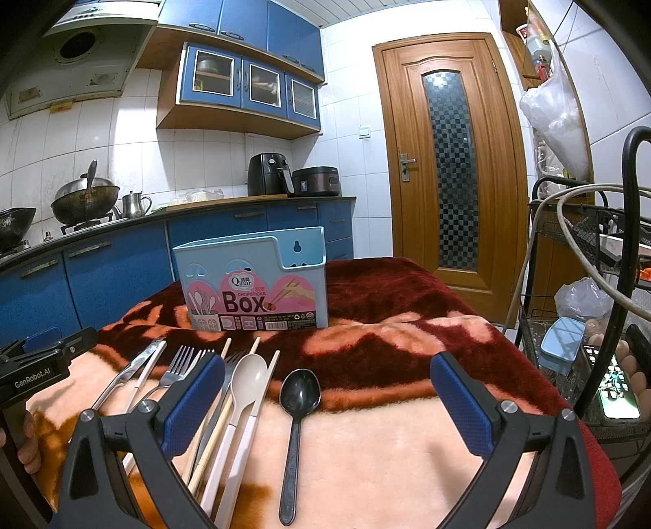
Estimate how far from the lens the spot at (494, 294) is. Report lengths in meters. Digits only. 1.263
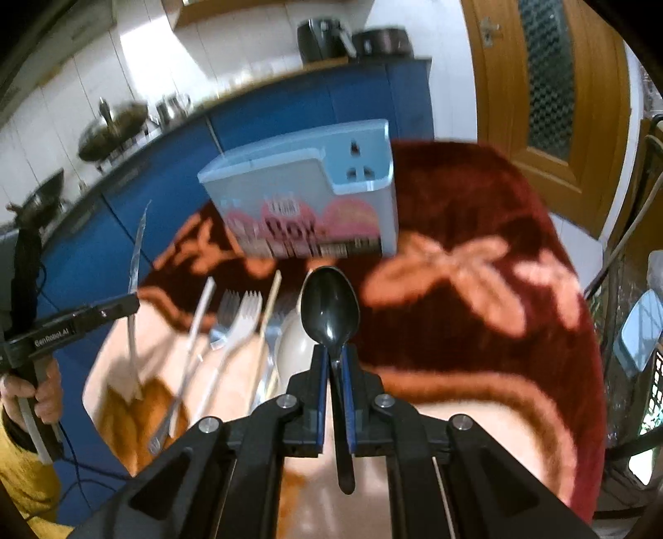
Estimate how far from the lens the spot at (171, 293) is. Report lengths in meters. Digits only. 0.287
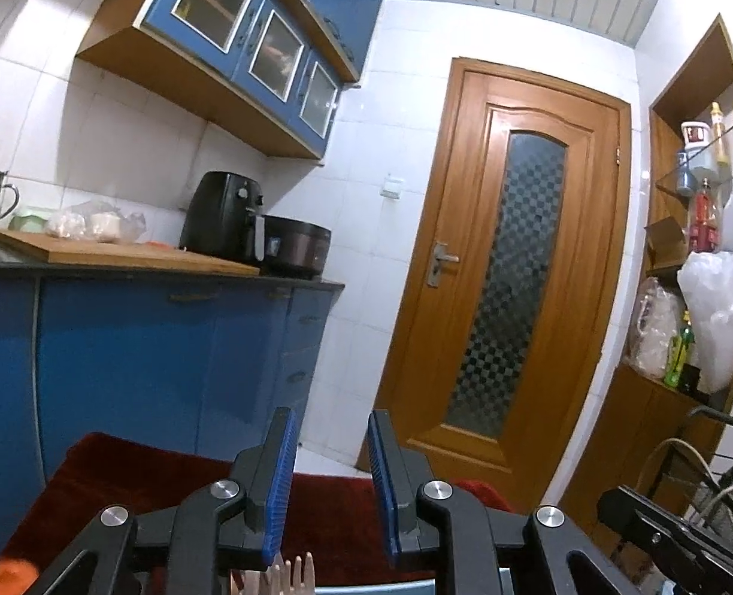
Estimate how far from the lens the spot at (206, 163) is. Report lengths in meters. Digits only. 1.291
